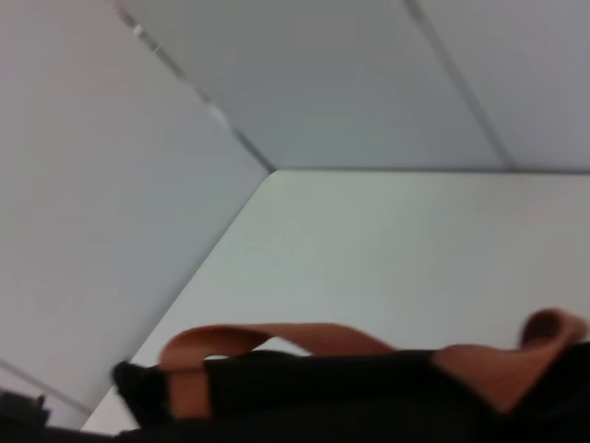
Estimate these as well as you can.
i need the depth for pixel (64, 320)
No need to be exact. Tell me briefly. 692 mm, roughly.
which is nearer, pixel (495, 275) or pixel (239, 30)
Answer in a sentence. Pixel (495, 275) is nearer.
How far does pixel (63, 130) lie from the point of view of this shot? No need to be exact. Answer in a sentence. Its depth is about 664 mm.
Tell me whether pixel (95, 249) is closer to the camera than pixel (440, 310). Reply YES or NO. NO
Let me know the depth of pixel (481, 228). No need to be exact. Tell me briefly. Looks like 477 mm.
